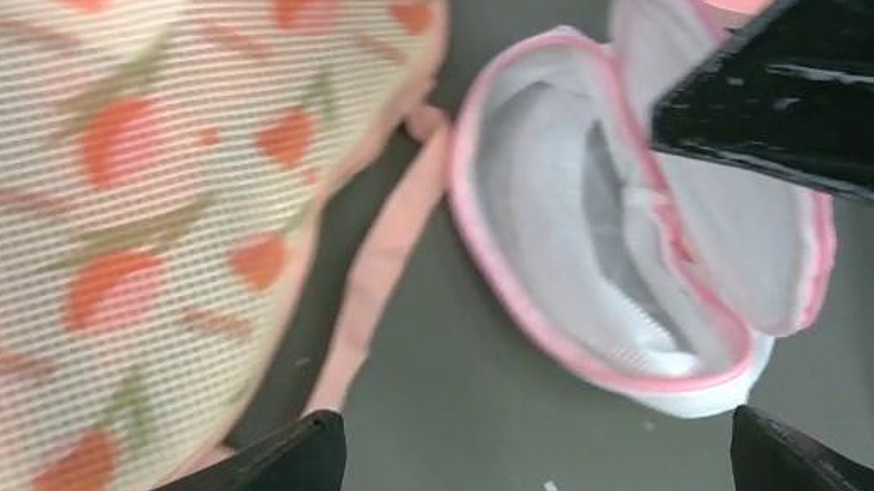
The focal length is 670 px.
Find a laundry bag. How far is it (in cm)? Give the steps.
Position in the image: (652, 269)
Endpoints: (529, 40), (752, 384)
Size in pixels = √((752 - 529)² + (384 - 40)²) = 410 px
True size ≈ 17.8 cm
Depth = focal length × true size / size in pixels = 670 × 17.8 / 410 = 29.1 cm
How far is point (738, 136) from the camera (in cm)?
15.8
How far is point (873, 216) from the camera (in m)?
0.430
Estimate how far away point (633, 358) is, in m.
0.276
